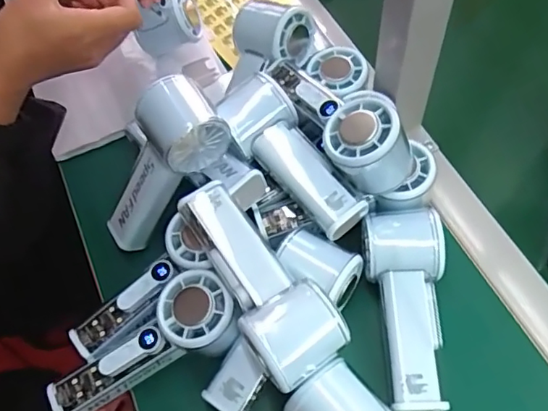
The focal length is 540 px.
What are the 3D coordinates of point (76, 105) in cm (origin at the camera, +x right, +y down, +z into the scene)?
(-21.4, -10.9, 58.8)

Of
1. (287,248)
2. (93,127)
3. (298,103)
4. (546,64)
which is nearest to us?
(287,248)

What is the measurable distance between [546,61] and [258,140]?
2.262ft

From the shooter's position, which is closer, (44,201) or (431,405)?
(431,405)

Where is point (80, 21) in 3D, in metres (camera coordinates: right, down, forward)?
(-0.143, -0.136, 0.400)

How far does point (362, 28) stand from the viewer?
77.6cm

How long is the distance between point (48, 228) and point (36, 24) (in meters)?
0.311

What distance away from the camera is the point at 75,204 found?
22.60 inches

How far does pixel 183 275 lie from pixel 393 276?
6.29 inches

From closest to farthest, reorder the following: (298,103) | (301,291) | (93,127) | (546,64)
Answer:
1. (301,291)
2. (298,103)
3. (93,127)
4. (546,64)

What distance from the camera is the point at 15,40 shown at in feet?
1.294

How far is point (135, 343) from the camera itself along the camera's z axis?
1.308 feet

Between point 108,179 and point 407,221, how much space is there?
314 mm

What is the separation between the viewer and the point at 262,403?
15.84 inches

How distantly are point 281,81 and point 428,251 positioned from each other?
191mm

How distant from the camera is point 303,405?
0.363 metres

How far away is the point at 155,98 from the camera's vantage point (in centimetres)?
41.4

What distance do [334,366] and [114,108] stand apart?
1.259ft

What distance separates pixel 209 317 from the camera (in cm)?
38.9

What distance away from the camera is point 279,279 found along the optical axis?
1.225ft

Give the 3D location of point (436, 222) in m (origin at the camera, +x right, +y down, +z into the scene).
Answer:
(0.128, 0.013, 0.427)

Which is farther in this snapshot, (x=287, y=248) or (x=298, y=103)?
(x=298, y=103)
